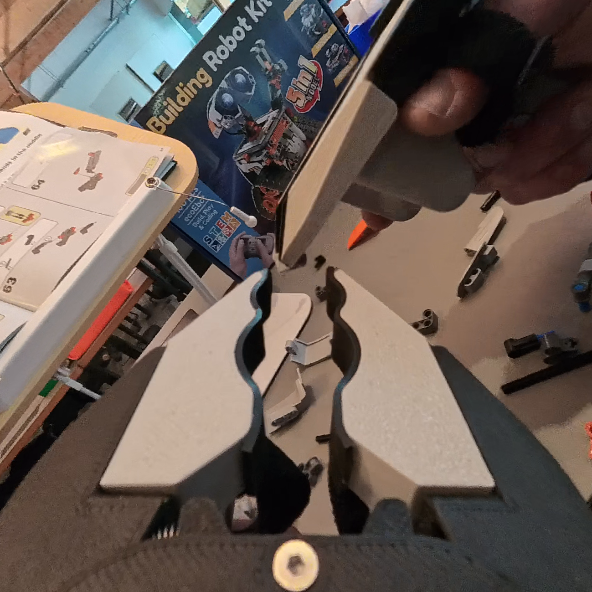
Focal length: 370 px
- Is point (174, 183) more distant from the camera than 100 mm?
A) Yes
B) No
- A
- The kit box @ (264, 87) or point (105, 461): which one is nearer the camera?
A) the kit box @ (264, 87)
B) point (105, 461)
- B
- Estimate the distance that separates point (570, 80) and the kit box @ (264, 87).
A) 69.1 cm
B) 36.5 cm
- B
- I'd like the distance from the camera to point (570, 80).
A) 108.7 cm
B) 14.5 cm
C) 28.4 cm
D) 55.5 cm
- B
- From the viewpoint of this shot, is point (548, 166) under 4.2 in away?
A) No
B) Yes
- A
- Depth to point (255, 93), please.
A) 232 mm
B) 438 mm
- B
